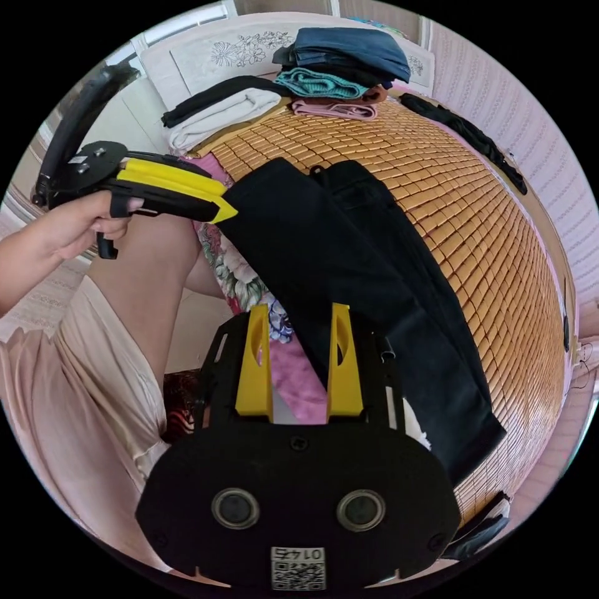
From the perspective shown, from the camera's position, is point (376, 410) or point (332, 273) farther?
point (332, 273)

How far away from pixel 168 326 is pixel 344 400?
0.34 metres

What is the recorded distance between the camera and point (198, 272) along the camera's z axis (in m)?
0.38

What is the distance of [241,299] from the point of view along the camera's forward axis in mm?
248

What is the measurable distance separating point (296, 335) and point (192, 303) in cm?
87.9

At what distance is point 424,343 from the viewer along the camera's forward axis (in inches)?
6.99

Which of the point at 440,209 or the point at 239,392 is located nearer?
the point at 239,392

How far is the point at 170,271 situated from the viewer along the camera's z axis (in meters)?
0.28

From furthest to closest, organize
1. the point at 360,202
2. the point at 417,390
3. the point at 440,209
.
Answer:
the point at 440,209, the point at 360,202, the point at 417,390

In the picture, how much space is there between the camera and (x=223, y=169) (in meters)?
0.30

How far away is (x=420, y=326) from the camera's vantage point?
0.593 ft

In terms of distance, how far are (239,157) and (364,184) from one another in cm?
30.2

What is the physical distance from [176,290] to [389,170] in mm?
500

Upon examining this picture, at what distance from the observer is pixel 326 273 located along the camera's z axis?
7.39 inches

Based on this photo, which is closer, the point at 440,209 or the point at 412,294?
the point at 412,294

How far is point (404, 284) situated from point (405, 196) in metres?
0.20

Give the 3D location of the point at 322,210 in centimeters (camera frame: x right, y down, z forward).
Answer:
(3.1, -11.6, 19.6)

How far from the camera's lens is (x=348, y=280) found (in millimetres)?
185

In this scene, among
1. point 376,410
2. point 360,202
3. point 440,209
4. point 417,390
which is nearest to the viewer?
point 376,410

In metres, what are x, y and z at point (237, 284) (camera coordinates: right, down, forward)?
(-0.089, -0.031, 0.250)

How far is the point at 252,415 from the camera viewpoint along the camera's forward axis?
5.8 cm

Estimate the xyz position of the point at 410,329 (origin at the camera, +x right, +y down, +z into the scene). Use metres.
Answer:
(0.132, 0.027, 0.179)

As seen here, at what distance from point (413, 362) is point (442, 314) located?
0.08 m
